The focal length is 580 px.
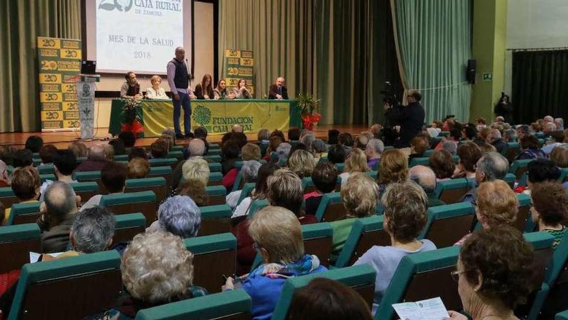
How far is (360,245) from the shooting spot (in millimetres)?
2684

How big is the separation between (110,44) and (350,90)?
692 centimetres

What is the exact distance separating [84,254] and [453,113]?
12.8 metres

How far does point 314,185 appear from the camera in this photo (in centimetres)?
388

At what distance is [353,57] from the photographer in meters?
16.0

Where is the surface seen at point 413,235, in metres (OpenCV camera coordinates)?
(0.54, 0.32, 2.44)

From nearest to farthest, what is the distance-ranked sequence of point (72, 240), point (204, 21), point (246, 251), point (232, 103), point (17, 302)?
point (17, 302) < point (72, 240) < point (246, 251) < point (232, 103) < point (204, 21)

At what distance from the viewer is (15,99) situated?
11.3 meters

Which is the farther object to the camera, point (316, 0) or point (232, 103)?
point (316, 0)

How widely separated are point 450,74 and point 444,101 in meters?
0.69

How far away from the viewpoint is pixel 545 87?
14.3 m

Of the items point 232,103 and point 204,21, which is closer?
point 232,103

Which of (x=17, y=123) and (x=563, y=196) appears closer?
(x=563, y=196)

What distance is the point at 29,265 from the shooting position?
1907mm

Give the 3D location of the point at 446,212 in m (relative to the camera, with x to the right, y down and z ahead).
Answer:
(0.83, 0.27, 2.96)

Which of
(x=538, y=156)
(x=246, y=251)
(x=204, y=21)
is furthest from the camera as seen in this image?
(x=204, y=21)

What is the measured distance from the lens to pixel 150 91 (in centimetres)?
1048

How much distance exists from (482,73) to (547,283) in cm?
1260

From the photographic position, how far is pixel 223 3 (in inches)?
551

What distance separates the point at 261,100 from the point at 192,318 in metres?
9.84

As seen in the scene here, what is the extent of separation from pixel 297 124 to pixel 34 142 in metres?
6.39

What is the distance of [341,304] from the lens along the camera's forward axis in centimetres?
109

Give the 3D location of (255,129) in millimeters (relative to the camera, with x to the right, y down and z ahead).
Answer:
(-540, -584, 11195)
